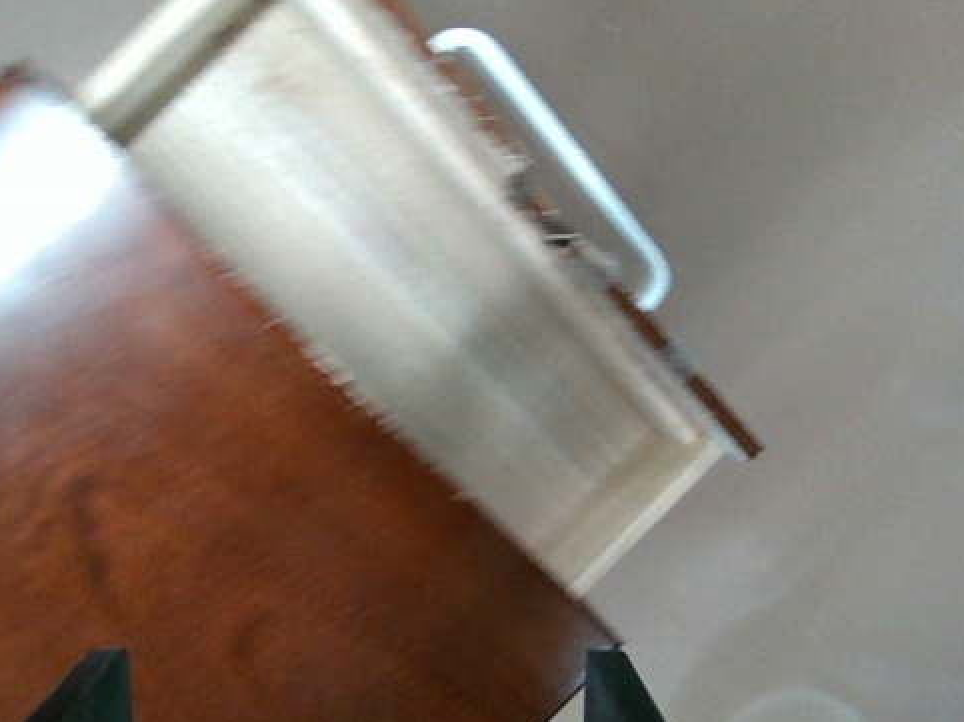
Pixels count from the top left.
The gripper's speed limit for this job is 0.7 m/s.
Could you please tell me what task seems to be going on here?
Opening or closing a drawer.

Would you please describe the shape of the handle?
The handle is a long, straight bar with bent, rounded ends.

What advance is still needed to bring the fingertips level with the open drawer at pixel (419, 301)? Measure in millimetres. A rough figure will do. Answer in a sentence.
I'd say 240 mm.

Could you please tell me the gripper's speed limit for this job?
0.7 m/s

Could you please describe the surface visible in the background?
The background is a plain, smooth greyish-beige surface.

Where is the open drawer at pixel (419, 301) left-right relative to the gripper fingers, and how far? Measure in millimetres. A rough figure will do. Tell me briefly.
Roughly 17 mm right for the open drawer at pixel (419, 301).

